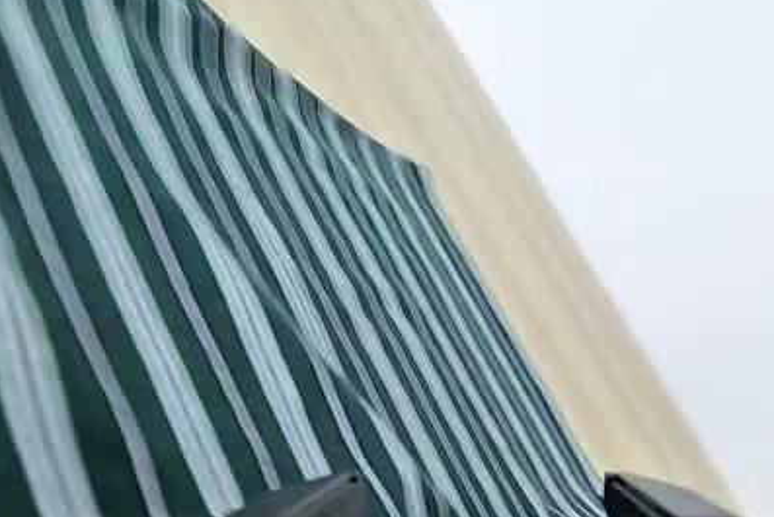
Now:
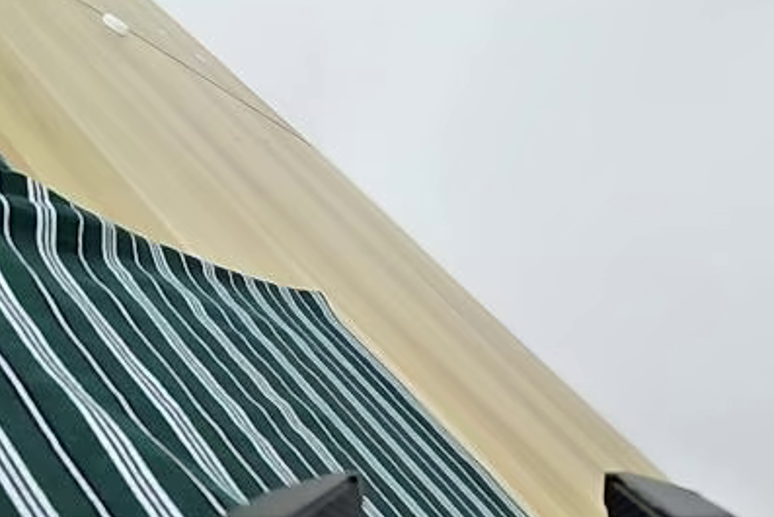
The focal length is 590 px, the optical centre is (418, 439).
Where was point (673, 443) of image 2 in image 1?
[700, 422]
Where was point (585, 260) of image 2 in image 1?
[669, 196]
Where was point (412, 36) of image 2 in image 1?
out of view
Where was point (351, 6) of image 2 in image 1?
out of view
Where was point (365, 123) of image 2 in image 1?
out of view
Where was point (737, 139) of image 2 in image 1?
out of view
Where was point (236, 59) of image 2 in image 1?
out of view
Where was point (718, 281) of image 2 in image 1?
out of view
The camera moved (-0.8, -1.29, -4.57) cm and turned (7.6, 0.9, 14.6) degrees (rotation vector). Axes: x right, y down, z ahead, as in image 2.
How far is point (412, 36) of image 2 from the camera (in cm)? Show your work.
Match in image 1: out of view, so can't triangulate
Depth ≈ 71.4 cm
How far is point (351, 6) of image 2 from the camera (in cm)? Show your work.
Match in image 1: out of view, so can't triangulate
Depth ≈ 73.6 cm
